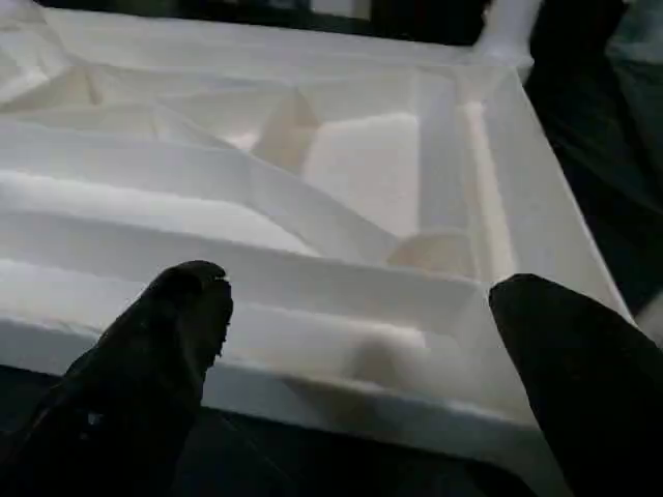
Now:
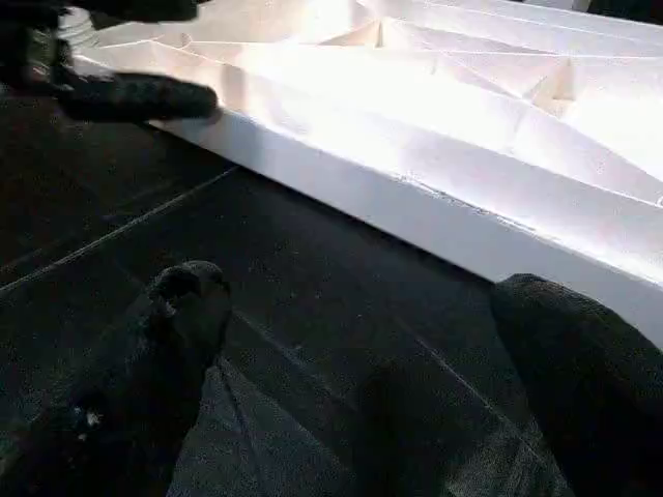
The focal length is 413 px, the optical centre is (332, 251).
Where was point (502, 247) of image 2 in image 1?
[248, 259]
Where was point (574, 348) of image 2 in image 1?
on the gripper
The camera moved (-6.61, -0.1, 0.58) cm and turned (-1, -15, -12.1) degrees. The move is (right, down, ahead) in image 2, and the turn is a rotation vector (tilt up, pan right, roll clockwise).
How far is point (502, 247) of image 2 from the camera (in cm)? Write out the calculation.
Same point in image 1: (248, 259)
Lens distortion: small
Without the rotation = (248, 259) rotated by (1, 15, 12.1) degrees = (357, 246)
Shift in x = 357 - 502 = -145 px
Pixels from centre = 357 - 332 = 25 px
Depth = (focal length * move right - pixels from centre * move ahead) / shift = (413 * (-6.61) - 25 * 0.58) / (-145) = (-2729.93 - 14.5) / (-145) = -2744.43 / (-145) = 18.9 cm
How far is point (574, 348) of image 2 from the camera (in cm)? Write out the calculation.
Same point in image 1: it moves with the camera, so can't triangulate
Depth by eye ~ 7.3 cm
